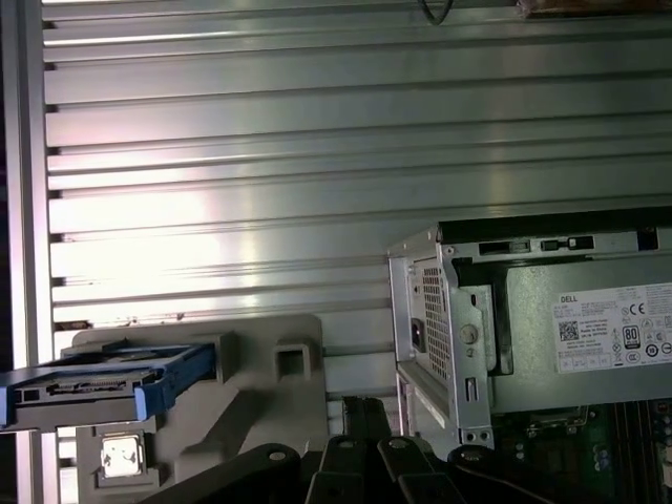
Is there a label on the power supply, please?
Yes, there is.

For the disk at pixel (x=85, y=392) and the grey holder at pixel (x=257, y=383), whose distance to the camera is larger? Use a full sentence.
Between the disk at pixel (x=85, y=392) and the grey holder at pixel (x=257, y=383), the greater distance from the camera belongs to the grey holder.

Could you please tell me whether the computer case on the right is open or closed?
It is open.

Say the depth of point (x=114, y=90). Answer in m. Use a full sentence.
The range from the camera to point (x=114, y=90) is 0.378 meters.

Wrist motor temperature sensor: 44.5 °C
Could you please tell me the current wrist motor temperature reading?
44.5 °C

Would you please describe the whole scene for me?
A ribbed metal surface fills most of the view, with an open Dell computer case on the right showing its power supply and part of a green circuit board. On the lower left, a grey holder carries a square chip and a drive in a blue caddy. Black gripper fingers reach in from the bottom edge.

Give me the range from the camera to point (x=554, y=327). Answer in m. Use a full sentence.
From where the picture was taken, point (x=554, y=327) is about 0.219 meters away.

